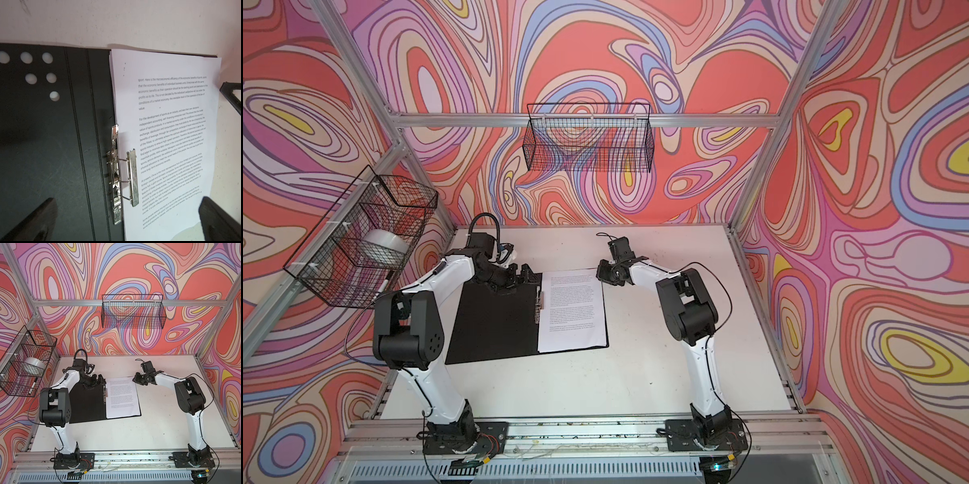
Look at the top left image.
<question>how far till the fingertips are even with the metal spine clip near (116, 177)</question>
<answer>It's 0.067 meters.</answer>
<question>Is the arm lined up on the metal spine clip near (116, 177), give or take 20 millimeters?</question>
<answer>No.</answer>
